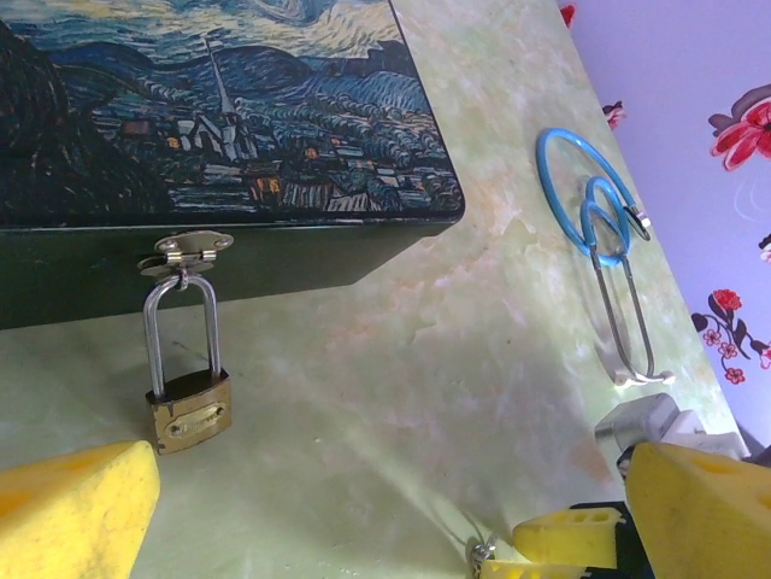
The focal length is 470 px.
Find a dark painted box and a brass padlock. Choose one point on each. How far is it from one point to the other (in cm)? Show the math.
Dark painted box: pixel (271, 123), depth ≈ 16.4 cm
Brass padlock: pixel (188, 404), depth ≈ 17.4 cm
Offset in the image plane ≈ 10.5 cm
Depth offset = 17.4 - 16.4 = 1.0 cm
Straight-line distance = √(offset in the image plane² + depth offset²) = √(10.5² + 1.0²) = 10.5 cm
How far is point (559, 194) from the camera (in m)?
0.456
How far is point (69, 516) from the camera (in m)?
0.069
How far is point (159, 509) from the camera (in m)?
0.178
